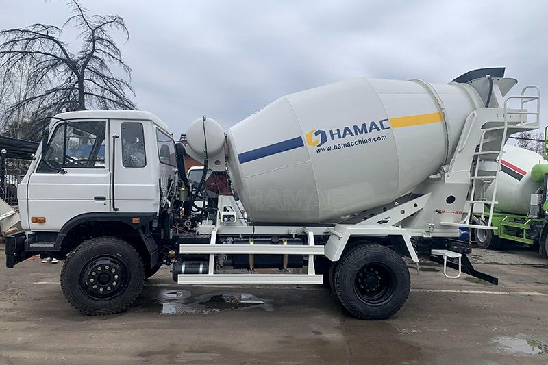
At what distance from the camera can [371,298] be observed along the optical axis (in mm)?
5352

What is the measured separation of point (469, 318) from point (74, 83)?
11063 mm

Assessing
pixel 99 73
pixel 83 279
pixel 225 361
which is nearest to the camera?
pixel 225 361

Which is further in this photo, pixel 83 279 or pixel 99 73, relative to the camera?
pixel 99 73

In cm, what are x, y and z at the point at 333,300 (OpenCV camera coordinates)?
(97, 191, 620)

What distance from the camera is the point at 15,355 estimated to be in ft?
13.4

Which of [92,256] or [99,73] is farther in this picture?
[99,73]

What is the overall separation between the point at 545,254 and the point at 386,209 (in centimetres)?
738

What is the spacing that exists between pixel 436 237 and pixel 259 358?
10.8ft

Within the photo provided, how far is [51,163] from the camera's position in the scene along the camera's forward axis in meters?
5.11

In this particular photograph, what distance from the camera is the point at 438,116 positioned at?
5.60 metres

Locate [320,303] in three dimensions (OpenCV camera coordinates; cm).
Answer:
(73, 192, 607)

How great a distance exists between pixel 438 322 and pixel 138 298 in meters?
4.51

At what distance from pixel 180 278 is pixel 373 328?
263 cm

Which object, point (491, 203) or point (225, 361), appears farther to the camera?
point (491, 203)

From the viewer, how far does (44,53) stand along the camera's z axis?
35.0 feet

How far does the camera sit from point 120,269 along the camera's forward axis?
5.11m

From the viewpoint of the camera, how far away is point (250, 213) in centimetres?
561

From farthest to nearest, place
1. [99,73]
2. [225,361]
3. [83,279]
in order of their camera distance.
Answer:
[99,73]
[83,279]
[225,361]

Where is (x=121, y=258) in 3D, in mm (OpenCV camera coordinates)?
(-2024, 1010, 5094)

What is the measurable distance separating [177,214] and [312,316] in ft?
8.25

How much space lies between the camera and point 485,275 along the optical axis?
554 cm

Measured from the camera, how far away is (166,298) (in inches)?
243
